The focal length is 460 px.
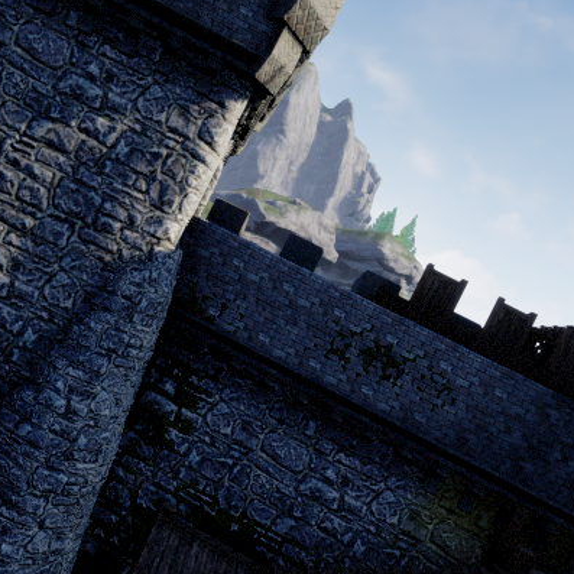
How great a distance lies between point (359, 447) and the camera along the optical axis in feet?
43.4

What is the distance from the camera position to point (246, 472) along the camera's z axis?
43.7 ft

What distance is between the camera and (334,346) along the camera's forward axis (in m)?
12.7

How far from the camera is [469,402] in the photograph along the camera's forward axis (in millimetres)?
12916

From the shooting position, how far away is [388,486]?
13.5 m

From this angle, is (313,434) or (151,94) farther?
(313,434)

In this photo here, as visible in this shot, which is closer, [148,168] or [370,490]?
[148,168]

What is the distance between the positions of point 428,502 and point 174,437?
705 cm

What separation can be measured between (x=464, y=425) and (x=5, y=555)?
11.3 metres

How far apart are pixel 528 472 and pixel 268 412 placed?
21.9ft

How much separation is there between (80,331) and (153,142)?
15.7 feet

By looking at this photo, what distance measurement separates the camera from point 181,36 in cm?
982

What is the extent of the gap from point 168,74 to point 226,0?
2.10m

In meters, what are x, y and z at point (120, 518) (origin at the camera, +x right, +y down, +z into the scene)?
(-4.74, 6.43, 13.26)

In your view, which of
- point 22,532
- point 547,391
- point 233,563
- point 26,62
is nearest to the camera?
point 26,62

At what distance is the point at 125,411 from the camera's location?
11.3 meters

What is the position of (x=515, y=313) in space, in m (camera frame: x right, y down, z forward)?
(6.20, 0.62, 13.79)

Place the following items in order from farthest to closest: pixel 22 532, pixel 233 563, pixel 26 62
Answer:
pixel 233 563 > pixel 22 532 > pixel 26 62

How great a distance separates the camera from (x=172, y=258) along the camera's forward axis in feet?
36.8

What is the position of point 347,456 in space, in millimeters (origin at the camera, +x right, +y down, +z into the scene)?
(1546, 4504, 13391)

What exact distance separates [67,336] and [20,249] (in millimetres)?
2312

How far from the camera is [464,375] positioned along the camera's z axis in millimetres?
12871

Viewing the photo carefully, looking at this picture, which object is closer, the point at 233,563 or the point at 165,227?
the point at 165,227
